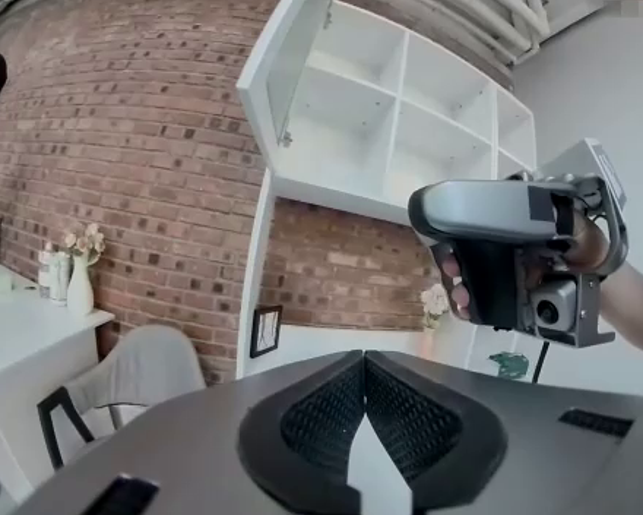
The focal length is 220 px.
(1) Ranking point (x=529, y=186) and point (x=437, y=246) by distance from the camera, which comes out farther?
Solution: Point (x=437, y=246)
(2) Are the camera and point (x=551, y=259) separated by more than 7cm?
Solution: Yes
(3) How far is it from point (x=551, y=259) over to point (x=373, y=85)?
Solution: 61.3cm
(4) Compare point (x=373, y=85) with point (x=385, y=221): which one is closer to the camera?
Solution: Point (x=373, y=85)
